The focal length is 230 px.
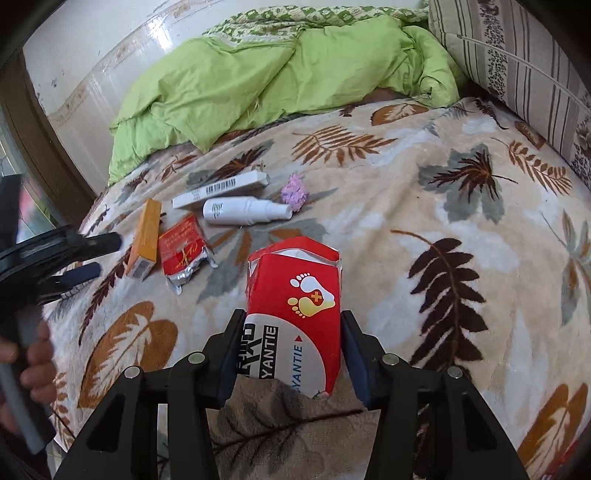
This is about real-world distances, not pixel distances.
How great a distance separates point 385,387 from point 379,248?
0.121 meters

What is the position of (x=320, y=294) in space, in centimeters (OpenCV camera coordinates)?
(1.4, 2.0, 11.1)

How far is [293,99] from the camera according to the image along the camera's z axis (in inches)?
17.02

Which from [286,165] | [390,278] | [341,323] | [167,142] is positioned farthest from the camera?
[167,142]

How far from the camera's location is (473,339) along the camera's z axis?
9.8cm

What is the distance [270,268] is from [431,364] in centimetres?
10.8

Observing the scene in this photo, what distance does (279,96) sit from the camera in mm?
434

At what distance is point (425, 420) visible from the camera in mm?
80

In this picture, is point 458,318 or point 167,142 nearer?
point 458,318

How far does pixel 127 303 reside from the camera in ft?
0.681

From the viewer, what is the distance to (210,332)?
6.30 inches

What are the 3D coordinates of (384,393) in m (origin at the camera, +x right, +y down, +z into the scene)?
(0.031, 0.047, 0.061)

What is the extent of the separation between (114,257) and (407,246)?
392mm

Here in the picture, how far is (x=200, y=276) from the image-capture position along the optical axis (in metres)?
0.205

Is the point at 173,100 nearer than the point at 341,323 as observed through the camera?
No

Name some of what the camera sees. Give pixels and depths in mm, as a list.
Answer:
- leaf-print blanket (424, 221): 171 mm
- white spray bottle (243, 211): 220 mm
- small lilac crumpled wad (294, 192): 224 mm
- torn-open box (295, 317): 100 mm
- red foil packet (183, 251): 211 mm
- orange box (146, 238): 220 mm

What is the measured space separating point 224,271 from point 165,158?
0.479m

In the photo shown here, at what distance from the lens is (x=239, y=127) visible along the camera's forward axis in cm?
45.3
